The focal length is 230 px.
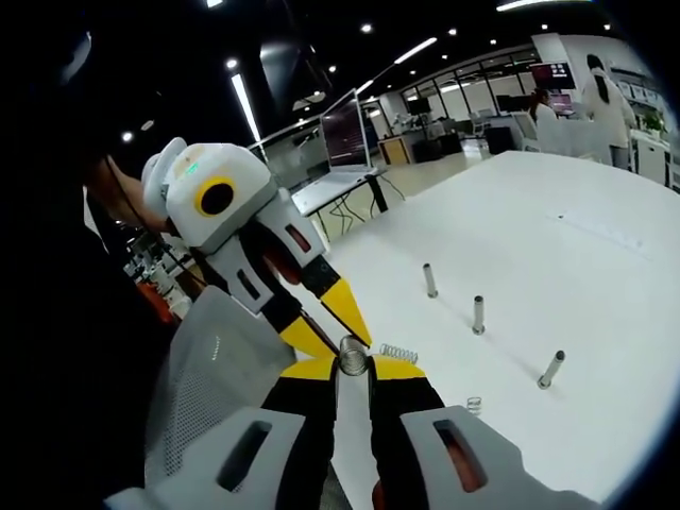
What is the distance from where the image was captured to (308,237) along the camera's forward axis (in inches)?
6.03

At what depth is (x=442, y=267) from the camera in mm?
374

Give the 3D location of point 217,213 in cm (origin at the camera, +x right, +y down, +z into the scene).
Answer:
(-8.1, -2.9, 11.9)

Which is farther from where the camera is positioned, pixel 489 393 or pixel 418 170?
pixel 418 170

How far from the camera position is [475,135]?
3.926m

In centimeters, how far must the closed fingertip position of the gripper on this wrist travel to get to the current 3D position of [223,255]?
11.9

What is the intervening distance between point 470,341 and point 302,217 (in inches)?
9.36

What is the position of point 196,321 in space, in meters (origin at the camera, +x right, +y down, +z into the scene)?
(-0.219, 0.088, 0.261)

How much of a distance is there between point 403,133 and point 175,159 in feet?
17.539

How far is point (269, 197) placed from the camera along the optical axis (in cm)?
15.0

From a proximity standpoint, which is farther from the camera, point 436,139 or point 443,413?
point 436,139

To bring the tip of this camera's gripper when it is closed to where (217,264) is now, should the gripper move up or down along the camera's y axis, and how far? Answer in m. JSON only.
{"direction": "up", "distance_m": 0.059}

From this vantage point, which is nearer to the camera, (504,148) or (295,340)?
(295,340)

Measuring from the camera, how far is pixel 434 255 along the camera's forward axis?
41.3cm

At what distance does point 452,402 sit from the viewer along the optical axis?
7.22 inches

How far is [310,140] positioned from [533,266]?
20.551ft

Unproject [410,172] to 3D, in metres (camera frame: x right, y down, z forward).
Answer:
(1.211, -1.708, 4.064)

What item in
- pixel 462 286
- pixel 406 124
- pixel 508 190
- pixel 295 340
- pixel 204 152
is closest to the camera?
pixel 204 152

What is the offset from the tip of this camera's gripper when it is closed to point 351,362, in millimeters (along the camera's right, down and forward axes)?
(-3, -6, -11)

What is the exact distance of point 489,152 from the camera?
11.735 feet

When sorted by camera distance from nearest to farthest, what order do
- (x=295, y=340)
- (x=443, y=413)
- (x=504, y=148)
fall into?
(x=443, y=413), (x=295, y=340), (x=504, y=148)

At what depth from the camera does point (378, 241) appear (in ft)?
1.823

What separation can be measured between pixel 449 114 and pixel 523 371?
608.1 centimetres

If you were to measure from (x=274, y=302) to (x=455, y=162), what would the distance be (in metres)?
4.516

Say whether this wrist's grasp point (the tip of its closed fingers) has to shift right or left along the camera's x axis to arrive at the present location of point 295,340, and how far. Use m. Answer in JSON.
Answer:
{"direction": "left", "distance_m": 0.038}

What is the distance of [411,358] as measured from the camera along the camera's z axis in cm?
24.9

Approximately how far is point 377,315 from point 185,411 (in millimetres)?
305
